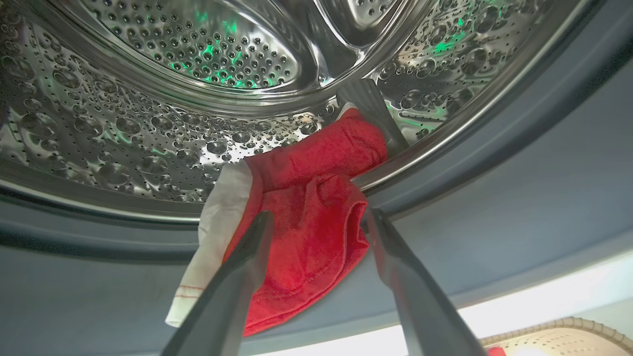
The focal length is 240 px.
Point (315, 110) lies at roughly 14.7 in from the camera.
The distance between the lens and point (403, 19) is 12.2 in.
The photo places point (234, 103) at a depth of 15.1 in.
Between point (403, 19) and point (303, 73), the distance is 6.0 in.
